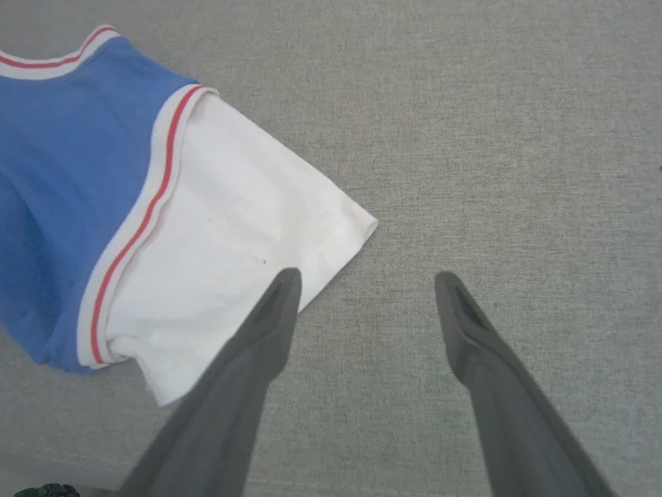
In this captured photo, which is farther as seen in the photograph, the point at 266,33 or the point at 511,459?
the point at 266,33

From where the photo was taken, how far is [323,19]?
20.6cm

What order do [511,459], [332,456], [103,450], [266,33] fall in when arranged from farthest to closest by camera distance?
[266,33] > [103,450] > [332,456] > [511,459]

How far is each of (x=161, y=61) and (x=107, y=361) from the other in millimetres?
180

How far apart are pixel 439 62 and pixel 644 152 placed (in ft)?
0.357

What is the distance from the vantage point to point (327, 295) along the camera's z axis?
0.157 meters

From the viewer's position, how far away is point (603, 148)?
14.7 centimetres

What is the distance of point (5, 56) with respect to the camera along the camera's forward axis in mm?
243

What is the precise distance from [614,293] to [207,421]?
0.156 metres

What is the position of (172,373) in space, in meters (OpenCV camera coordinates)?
(-0.074, 0.058, 0.163)

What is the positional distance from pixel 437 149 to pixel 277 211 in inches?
3.29

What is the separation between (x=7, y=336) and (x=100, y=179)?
0.109 meters

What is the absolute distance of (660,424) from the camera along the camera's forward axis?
0.116 m

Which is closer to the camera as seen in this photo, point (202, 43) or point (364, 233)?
point (364, 233)

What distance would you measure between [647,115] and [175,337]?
0.251m

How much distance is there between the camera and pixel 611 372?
0.125 metres

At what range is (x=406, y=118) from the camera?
171 mm

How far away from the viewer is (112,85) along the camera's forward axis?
0.660 ft

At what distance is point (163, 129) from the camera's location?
18.5 centimetres

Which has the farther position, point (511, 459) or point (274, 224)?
point (274, 224)

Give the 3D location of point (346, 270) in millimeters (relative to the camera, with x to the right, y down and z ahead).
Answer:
(7, 11, 157)

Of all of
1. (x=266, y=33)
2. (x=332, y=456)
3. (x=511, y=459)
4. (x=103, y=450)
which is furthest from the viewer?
(x=266, y=33)

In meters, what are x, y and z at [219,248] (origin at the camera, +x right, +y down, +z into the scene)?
(-0.054, 0.000, 0.169)
